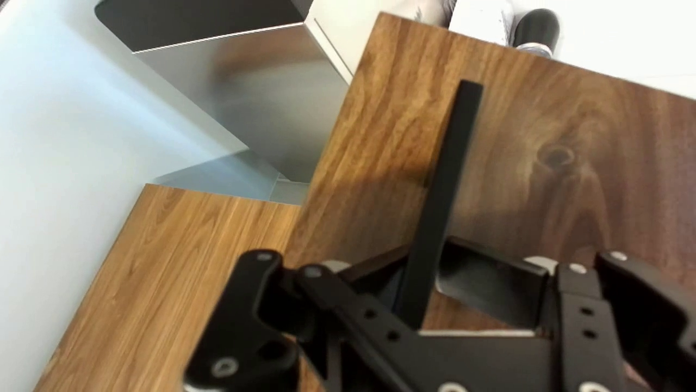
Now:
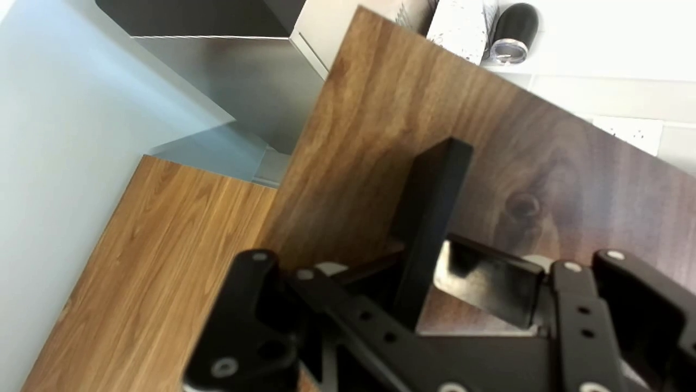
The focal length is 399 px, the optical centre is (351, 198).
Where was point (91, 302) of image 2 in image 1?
[82, 349]
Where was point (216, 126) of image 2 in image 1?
[224, 156]
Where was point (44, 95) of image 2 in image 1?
[38, 117]
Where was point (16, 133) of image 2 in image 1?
[5, 157]
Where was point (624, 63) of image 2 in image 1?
[658, 60]
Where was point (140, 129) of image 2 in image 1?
[143, 157]
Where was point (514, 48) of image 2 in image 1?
[537, 52]
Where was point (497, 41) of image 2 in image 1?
[518, 47]
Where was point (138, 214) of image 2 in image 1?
[138, 247]
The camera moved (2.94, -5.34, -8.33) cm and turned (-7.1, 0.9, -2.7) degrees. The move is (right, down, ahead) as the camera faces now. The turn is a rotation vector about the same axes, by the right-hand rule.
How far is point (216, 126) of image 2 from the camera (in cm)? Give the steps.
Same point in image 1: (224, 156)
Lens distortion: small
Without the rotation = (224, 156) rotated by (7.1, -0.9, 2.7) degrees = (218, 98)
Parallax in y = 98 - 126 = -28 px
Pixels from centre = 98 - 198 = -100 px
Depth = (focal length * move down - pixels from centre * move ahead) / parallax = (399 * (-5.34) - (-100) * (-8.33)) / (-28) = (-2130.66 - 833) / (-28) = -2963.66 / (-28) = 105.8 cm
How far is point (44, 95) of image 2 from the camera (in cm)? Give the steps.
Same point in image 1: (38, 117)
Lens distortion: small
Without the rotation = (38, 117) rotated by (7.1, -0.9, 2.7) degrees = (22, 47)
Parallax in y = 47 - 95 = -48 px
Pixels from centre = 47 - 198 = -151 px
Depth = (focal length * move down - pixels from centre * move ahead) / parallax = (399 * (-5.34) - (-151) * (-8.33)) / (-48) = (-2130.66 - 1257.83) / (-48) = -3388.49 / (-48) = 70.6 cm
